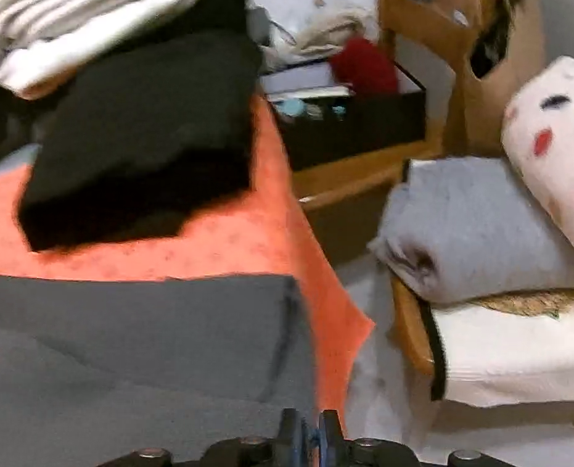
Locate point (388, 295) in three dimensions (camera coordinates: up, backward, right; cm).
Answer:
(-15.6, -114.2, 25.8)

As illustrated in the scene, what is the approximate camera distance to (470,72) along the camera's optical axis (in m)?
0.625

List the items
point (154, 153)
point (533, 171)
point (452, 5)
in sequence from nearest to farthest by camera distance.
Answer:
point (154, 153)
point (533, 171)
point (452, 5)

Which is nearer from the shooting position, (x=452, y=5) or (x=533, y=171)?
(x=533, y=171)

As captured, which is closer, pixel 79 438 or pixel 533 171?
pixel 79 438

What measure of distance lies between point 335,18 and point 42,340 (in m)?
0.920

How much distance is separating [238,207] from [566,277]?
0.478m

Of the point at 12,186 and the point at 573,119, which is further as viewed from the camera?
the point at 573,119

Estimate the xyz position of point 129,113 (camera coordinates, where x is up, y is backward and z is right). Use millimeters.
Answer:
(89, -312, -113)

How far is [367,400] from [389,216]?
50.2 centimetres

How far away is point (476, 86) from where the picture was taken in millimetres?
633

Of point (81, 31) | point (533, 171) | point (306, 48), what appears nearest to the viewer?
point (81, 31)

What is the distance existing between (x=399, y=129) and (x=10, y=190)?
69.5 cm

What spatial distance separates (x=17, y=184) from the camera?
1.407ft

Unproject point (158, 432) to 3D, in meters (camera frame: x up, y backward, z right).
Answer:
(-0.086, -0.184, -0.059)

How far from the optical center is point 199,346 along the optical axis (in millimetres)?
212

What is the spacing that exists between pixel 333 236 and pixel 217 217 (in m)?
0.731

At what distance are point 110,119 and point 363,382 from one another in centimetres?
88.0

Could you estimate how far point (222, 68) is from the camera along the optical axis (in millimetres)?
332

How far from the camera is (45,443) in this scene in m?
0.187

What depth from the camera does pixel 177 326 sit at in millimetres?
222

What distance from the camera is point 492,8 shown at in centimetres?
65.5

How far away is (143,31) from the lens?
0.390m
